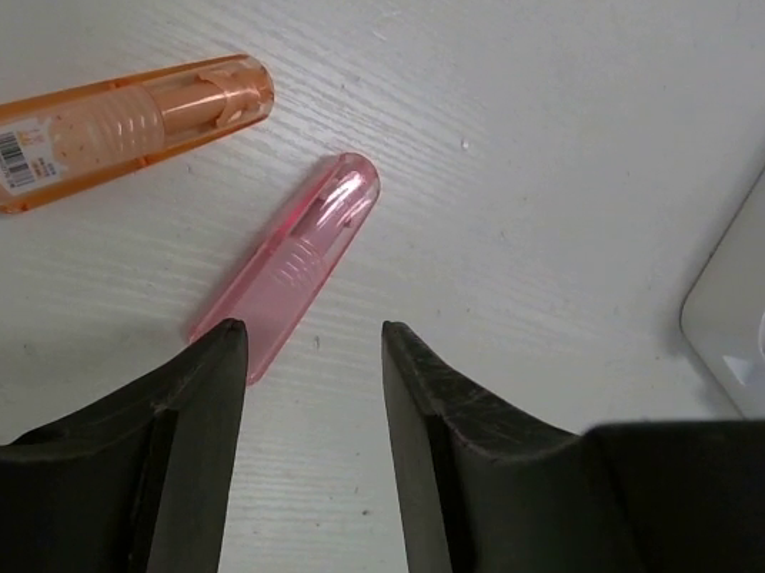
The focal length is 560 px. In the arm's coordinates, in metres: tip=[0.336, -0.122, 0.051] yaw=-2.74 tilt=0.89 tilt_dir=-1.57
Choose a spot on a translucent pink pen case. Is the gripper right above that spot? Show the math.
Translucent pink pen case: at (276, 287)
Where the gripper would land: (268, 311)
Gap right in the picture ≈ 0.003 m
Gap up in the picture ≈ 0.007 m
Picture right, in the arm's axes = (cos(yaw), sin(yaw)) = (cos(-2.74), sin(-2.74)) = (-0.920, -0.391)
Picture up, in the arm's axes = (-sin(yaw), cos(yaw)) = (0.391, -0.920)
Move = gap right × picture right + gap up × picture up = 0.003 × (-0.920, -0.391) + 0.007 × (0.391, -0.920) = (0.000, -0.008) m
Target = tip + move = (0.336, -0.122) + (0.000, -0.008) = (0.336, -0.130) m
Length of the move = √(0.000² + (-0.008)²) = 0.008 m
Lined up (within 0.02 m)? 0.008 < 0.02, so yes
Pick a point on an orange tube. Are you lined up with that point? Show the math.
Orange tube: at (34, 151)
Where the gripper would land: (268, 311)
Gap right in the picture ≈ -0.064 m
Gap up in the picture ≈ 0.048 m
Picture right, in the arm's axes = (cos(yaw), sin(yaw)) = (cos(-2.74), sin(-2.74)) = (-0.920, -0.391)
Picture up, in the arm's axes = (-sin(yaw), cos(yaw)) = (0.391, -0.920)
Move = gap right × picture right + gap up × picture up = -0.064 × (-0.920, -0.391) + 0.048 × (0.391, -0.920) = (0.078, -0.019) m
Target = tip + move = (0.336, -0.122) + (0.078, -0.019) = (0.414, -0.141) m
Length of the move = √(0.078² + (-0.019)²) = 0.080 m
Lined up (within 0.02 m)? 0.080 ≥ 0.02, so no
